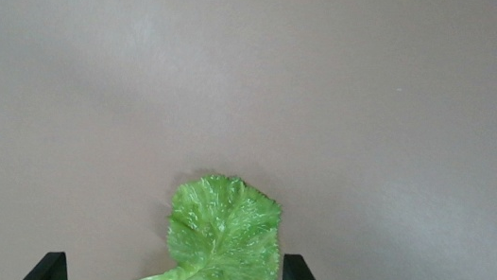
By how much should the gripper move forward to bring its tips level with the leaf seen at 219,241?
Approximately 19.3 cm.
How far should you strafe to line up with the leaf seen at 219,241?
Right: 3.2 cm.
